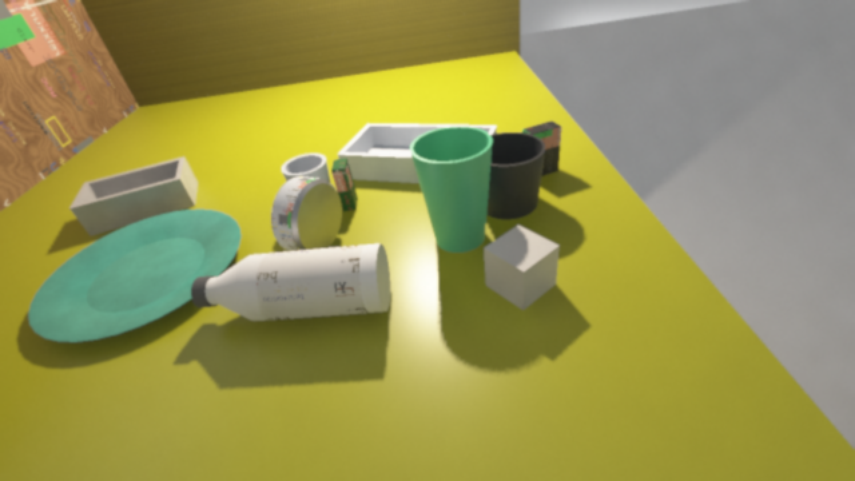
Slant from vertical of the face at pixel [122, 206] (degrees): 0
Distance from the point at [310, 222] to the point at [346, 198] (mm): 96
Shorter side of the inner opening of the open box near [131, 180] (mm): 64
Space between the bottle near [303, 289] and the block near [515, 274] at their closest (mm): 94
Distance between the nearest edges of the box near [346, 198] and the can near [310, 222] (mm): 26
